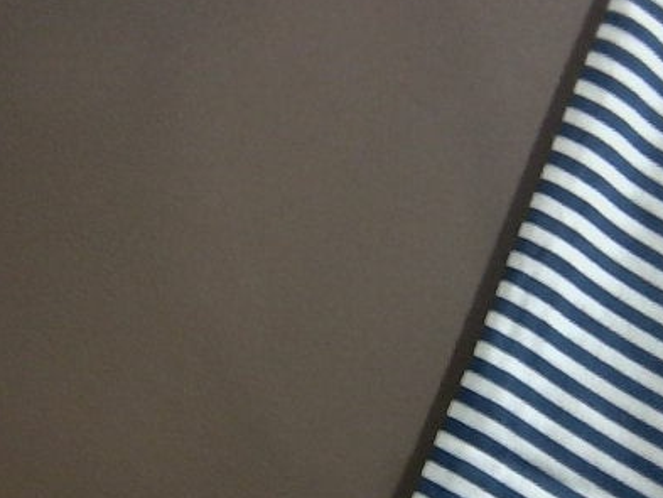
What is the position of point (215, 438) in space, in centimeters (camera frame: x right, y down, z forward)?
(-2.3, 3.7, 15.1)

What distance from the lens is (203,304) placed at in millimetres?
155

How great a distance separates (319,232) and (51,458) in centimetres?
7.0

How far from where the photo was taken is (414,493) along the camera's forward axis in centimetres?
15.1

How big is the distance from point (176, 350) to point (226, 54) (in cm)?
6.2

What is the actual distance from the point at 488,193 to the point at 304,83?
4.4 cm

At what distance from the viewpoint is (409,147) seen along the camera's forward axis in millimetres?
163

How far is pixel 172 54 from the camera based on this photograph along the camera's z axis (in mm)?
163

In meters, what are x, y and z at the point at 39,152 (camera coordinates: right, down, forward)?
(-0.059, -0.020, 0.158)

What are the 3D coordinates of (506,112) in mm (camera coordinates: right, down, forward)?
(35, -28, 166)

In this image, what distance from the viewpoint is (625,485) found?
0.501 ft

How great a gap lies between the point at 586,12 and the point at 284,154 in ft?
0.226

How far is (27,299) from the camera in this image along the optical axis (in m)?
0.153

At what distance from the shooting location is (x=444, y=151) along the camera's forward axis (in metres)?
0.163

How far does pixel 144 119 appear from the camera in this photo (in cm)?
16.0

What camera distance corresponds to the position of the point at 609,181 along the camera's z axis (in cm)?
16.2

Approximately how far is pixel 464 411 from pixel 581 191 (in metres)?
0.049

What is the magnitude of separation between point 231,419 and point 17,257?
5.4cm
